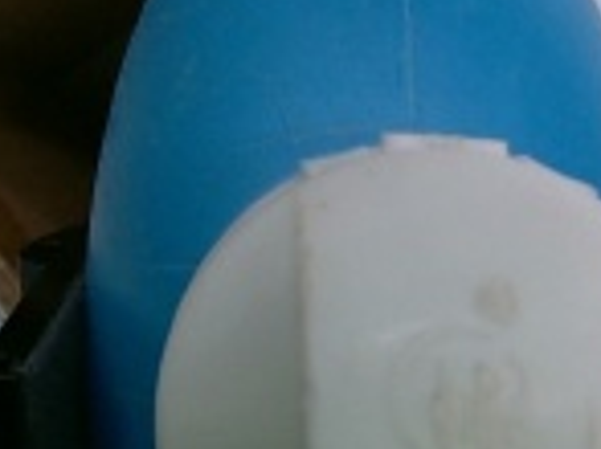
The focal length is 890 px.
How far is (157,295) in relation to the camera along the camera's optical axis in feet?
0.273

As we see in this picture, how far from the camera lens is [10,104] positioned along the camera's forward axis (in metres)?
0.258

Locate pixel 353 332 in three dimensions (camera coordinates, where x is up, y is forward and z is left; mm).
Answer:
(-7, 54, -3)

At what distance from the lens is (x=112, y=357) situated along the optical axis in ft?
0.289

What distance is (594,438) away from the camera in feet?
0.171

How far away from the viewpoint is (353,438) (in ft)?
0.174

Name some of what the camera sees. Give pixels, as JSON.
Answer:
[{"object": "bottle", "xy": [361, 67]}]

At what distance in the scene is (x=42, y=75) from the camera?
0.291m

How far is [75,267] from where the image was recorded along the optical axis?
103mm

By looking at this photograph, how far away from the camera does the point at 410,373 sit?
5.3cm

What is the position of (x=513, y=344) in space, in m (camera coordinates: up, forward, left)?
(-0.007, 0.053, -0.013)
